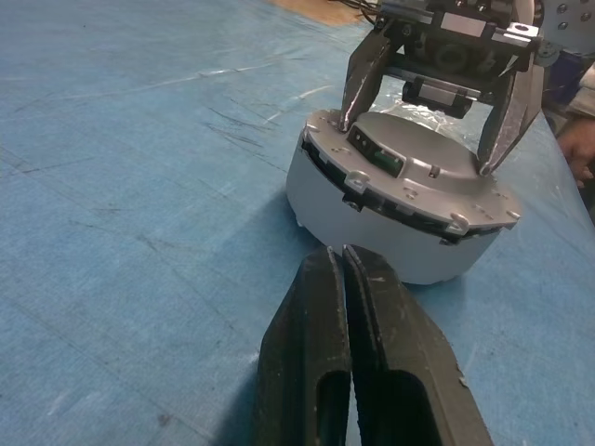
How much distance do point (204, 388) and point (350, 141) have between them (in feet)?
0.335

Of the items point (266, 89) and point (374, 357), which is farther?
point (266, 89)

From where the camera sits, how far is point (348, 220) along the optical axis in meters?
0.134

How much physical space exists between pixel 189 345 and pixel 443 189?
10.1cm

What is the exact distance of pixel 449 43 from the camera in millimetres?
175

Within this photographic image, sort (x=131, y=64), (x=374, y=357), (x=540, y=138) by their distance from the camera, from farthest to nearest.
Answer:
(x=540, y=138) → (x=131, y=64) → (x=374, y=357)

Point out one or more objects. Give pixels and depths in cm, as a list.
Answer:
- motor housing (372,223): 13.0 cm

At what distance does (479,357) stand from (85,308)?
13.4cm

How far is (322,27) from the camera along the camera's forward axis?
21.87 inches

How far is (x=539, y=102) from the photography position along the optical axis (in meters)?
0.156

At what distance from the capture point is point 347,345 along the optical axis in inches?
2.43

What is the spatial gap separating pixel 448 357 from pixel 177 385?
0.071 metres

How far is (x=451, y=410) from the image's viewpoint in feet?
0.179

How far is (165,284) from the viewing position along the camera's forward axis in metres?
0.122

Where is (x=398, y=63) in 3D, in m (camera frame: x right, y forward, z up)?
(0.052, 0.190, 0.084)

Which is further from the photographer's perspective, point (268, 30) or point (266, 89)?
point (268, 30)

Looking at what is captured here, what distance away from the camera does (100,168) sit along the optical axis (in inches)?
6.27

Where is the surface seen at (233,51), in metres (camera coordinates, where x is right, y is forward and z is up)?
(-0.062, 0.345, 0.165)
